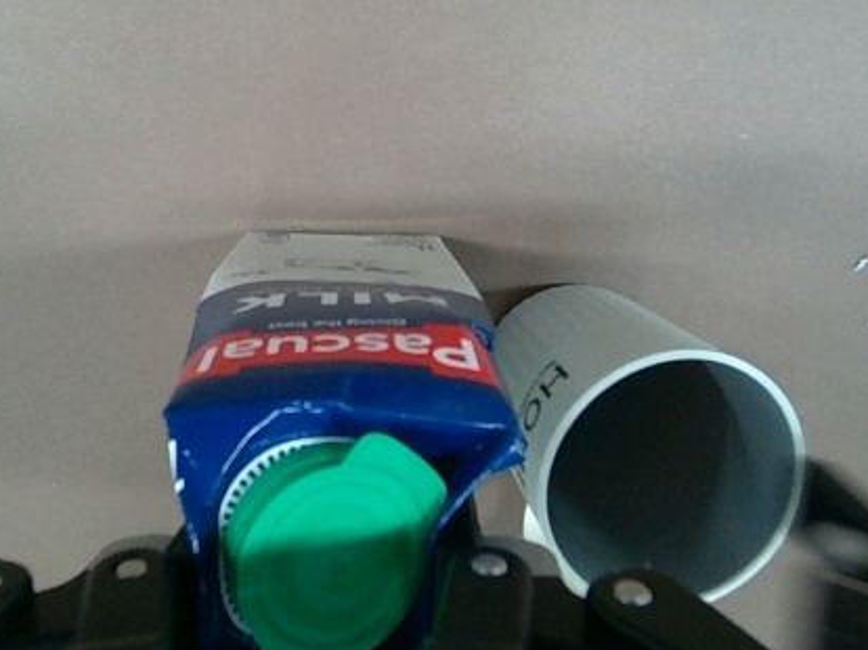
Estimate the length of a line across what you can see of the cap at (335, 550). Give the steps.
Actual size ≈ 2.9 cm
Endpoints: (229, 520), (423, 575)
Size in the image = sqrt((423 - 229)^2 + (575 - 520)^2) = 202 px
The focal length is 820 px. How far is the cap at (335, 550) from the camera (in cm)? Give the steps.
Depth = focal length * actual size / size in the image = 820 * 2.9 / 202 = 11.8 cm
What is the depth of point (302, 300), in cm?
17.6
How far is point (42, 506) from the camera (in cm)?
31.3
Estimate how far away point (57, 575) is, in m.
0.318
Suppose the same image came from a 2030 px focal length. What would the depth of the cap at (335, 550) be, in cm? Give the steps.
Depth = focal length * actual size / size in the image = 2030 * 2.9 / 202 = 29.1 cm
